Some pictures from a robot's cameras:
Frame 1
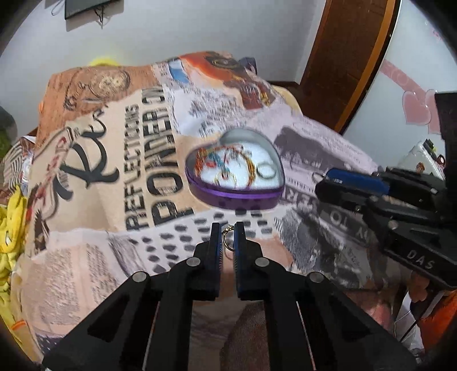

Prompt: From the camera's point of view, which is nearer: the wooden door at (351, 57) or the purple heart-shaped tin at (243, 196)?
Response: the purple heart-shaped tin

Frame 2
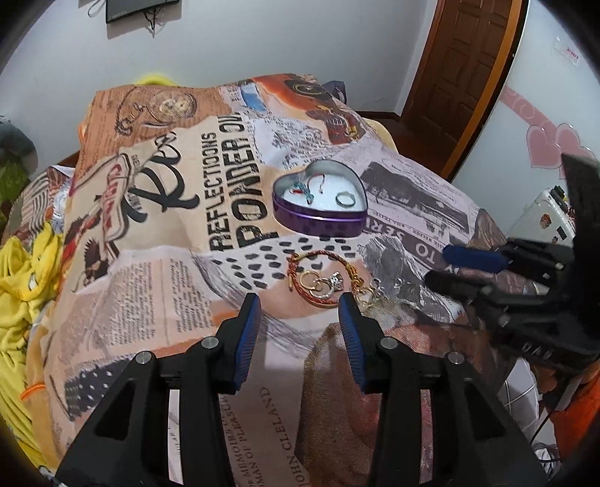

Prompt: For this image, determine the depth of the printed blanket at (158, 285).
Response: 15.1 centimetres

